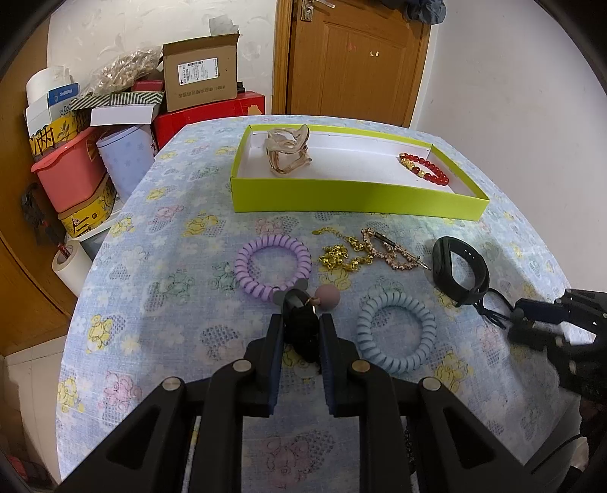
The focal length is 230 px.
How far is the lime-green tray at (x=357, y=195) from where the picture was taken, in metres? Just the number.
0.186
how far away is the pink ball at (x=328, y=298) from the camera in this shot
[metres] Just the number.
0.135
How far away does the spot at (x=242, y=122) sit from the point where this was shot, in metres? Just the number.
0.365
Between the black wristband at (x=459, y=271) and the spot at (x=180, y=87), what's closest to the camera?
black wristband at (x=459, y=271)
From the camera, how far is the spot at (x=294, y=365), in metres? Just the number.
0.114
